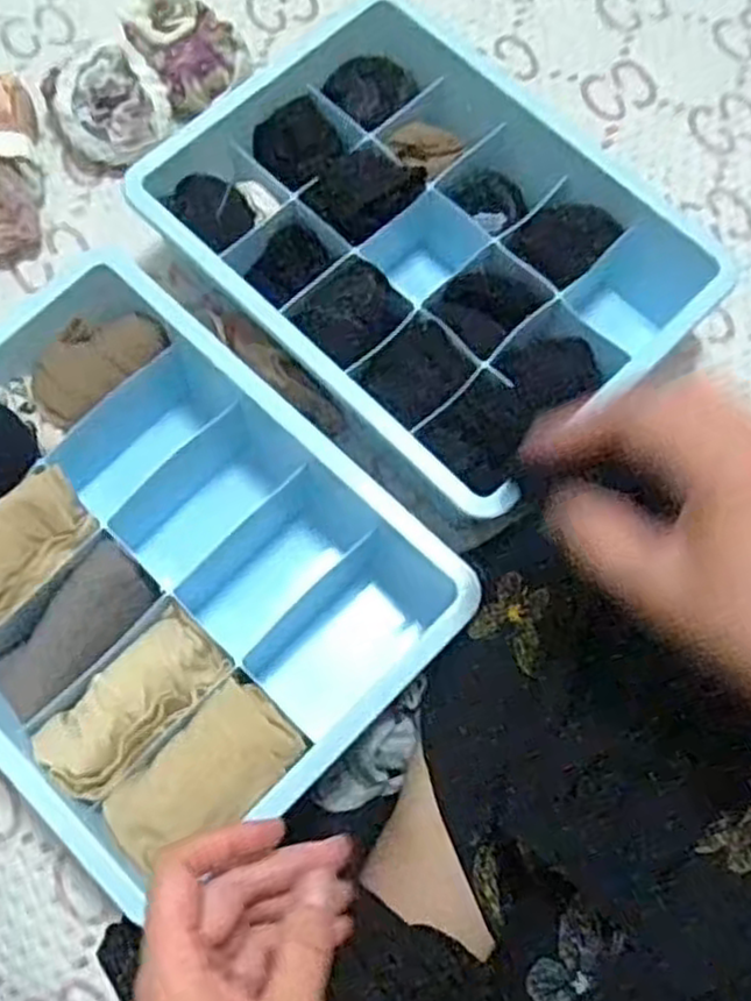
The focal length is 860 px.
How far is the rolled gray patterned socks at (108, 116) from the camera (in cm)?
60.0
